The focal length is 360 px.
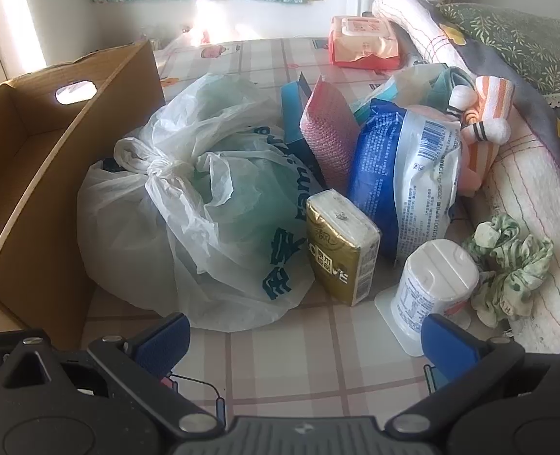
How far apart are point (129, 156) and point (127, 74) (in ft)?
0.452

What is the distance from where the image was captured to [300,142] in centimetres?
30.9

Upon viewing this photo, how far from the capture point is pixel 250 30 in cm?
183.1

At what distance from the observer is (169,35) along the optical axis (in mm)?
1819

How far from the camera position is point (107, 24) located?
1713 millimetres

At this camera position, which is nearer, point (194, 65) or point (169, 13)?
point (194, 65)

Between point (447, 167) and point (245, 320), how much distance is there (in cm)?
19.1

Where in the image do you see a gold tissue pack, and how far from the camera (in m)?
(343, 252), 0.232 m

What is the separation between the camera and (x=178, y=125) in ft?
0.898

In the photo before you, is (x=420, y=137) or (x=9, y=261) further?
(x=420, y=137)

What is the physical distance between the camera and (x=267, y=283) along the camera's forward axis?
268 millimetres

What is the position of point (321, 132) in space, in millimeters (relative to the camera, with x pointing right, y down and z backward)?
(32, -76, -284)

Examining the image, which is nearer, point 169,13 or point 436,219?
point 436,219

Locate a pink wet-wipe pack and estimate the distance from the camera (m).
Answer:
[363,43], 0.516 m

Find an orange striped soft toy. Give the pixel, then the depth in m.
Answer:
(489,116), 0.302 m

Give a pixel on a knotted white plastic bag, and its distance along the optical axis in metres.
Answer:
(202,218), 0.225 metres

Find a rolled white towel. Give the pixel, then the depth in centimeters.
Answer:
(416, 24), 49.4 centimeters

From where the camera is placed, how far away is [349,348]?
0.253 m

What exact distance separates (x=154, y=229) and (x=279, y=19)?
1.909 m

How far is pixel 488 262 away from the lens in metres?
0.251

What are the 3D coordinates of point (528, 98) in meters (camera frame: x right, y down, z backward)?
(0.276, -0.147, -0.322)

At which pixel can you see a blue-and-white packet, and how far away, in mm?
[406, 179], 265 mm

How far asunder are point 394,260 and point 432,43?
0.367 metres
